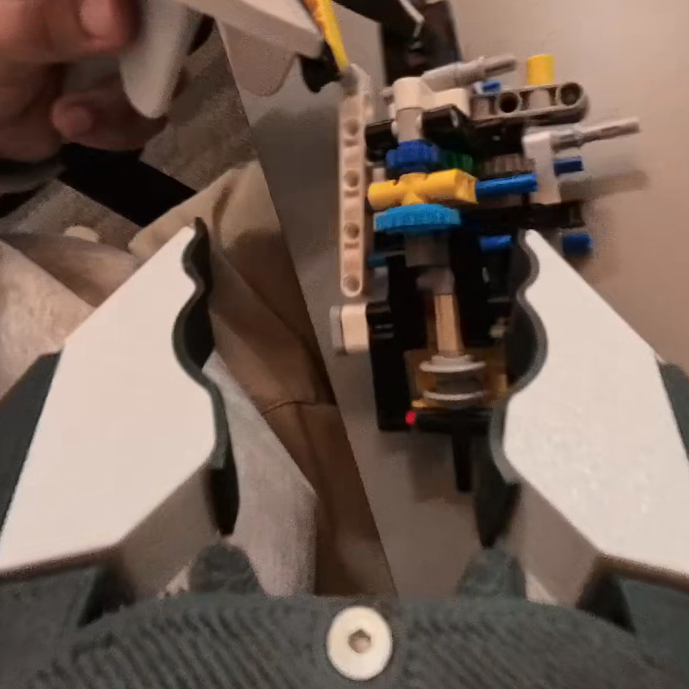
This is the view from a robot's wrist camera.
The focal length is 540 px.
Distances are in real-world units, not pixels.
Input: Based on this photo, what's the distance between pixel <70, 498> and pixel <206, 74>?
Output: 1675 mm
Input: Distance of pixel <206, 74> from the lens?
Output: 1486 mm
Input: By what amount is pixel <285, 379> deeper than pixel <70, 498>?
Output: 158 mm
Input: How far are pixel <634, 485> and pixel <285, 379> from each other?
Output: 169 mm
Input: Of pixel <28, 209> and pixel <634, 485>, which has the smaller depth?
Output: pixel <634, 485>
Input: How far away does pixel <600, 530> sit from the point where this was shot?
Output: 66 mm
